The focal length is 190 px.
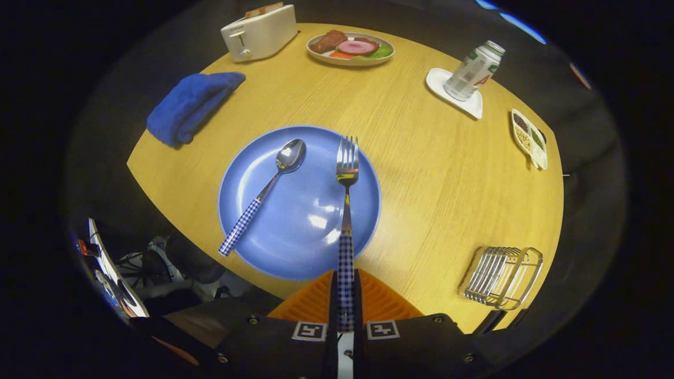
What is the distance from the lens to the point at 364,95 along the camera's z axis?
24.4cm

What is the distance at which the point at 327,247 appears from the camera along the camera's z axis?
198 mm

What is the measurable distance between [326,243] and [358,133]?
0.16 m

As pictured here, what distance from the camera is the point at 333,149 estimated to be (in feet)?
0.71

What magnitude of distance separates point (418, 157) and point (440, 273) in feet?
0.60

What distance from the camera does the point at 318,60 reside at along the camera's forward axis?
0.27m

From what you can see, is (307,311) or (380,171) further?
(380,171)

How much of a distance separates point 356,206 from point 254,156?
0.14m

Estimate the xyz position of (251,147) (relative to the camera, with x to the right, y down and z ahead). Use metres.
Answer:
(-0.104, -0.059, 0.205)

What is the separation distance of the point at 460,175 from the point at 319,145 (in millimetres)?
197

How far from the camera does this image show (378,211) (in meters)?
0.19

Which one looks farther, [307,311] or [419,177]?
[419,177]

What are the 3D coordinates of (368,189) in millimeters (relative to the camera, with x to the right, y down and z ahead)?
(35, 0, 203)

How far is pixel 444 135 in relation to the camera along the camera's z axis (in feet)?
0.76

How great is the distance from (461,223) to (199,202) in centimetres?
37.6

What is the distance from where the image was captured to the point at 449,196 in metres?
0.22

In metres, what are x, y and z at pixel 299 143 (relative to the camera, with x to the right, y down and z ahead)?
(-0.045, -0.062, 0.212)

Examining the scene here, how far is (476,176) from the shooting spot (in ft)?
0.73

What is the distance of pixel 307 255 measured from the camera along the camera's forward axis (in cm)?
19.5

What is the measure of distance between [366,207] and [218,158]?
0.729ft

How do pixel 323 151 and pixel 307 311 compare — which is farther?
pixel 323 151
